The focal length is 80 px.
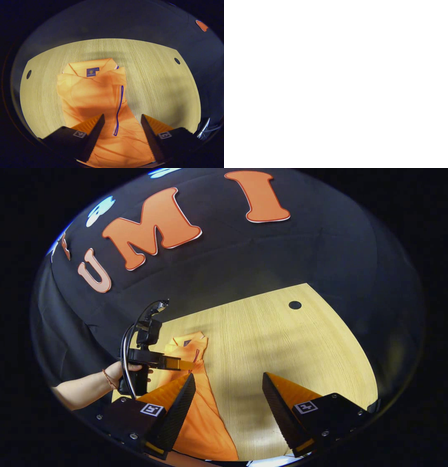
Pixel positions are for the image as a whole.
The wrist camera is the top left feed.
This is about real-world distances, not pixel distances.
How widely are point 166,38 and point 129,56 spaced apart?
325mm

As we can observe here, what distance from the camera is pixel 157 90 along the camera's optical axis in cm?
22.9

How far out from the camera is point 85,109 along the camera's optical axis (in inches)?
7.44

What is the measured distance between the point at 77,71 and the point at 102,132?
226 mm

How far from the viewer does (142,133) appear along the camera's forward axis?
6.49 inches

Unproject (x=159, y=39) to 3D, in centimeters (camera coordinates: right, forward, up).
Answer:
(26.5, 30.4, 31.6)

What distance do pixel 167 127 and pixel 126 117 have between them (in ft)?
0.423

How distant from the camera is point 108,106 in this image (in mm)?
196

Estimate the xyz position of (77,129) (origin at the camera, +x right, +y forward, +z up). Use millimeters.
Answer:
(-55, 84, -74)

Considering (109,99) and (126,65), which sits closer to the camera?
(109,99)

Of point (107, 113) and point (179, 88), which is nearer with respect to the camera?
point (107, 113)

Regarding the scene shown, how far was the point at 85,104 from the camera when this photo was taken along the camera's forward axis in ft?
0.636

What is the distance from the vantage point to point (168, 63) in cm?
29.5

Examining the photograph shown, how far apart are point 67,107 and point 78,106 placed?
4.2 centimetres

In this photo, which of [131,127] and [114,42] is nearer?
[131,127]

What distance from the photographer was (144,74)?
25.1 centimetres

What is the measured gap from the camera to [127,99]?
8.37 inches
